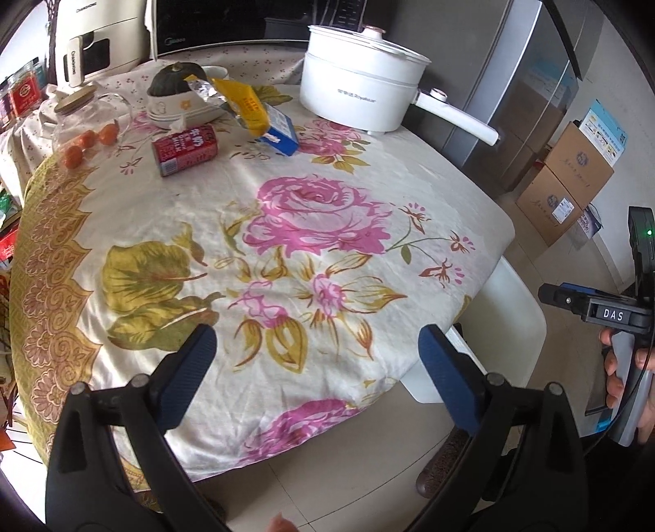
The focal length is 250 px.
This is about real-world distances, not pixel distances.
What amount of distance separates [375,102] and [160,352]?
44.7 centimetres

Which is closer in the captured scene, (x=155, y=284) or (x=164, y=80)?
(x=155, y=284)

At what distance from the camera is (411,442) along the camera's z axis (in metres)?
0.410

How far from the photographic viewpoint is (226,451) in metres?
0.141

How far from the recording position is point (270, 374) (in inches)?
7.14

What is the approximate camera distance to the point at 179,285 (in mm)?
207

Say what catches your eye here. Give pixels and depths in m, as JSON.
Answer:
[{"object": "red can", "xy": [186, 149], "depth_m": 0.263}]

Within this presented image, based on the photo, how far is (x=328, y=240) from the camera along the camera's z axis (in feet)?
0.854

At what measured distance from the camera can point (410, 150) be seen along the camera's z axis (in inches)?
16.54

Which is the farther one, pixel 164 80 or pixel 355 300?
pixel 164 80

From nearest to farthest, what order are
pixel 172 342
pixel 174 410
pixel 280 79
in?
pixel 174 410 → pixel 172 342 → pixel 280 79

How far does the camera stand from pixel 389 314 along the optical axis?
0.222 meters

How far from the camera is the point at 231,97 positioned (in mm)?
275

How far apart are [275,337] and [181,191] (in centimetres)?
20.9

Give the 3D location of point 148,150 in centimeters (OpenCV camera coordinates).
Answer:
(-26.3, -16.7, 30.4)

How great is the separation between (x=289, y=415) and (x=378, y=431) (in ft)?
1.240

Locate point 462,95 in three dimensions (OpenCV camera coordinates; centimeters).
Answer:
(34.3, -38.0, 42.5)

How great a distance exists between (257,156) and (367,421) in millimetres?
521
